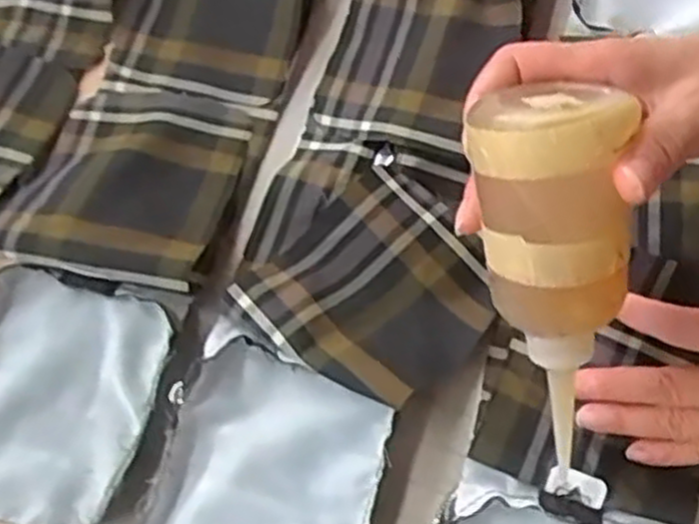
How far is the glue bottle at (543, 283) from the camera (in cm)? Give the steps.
Edges: (590, 83), (558, 485)
Real span: about 16.8 cm
Span in the image = sqrt((590 - 558)^2 + (485 - 83)^2) = 403 px
Focal length: about 790 px
Distance = focal length * real span / span in the image = 790 * 16.8 / 403 = 32.9 cm
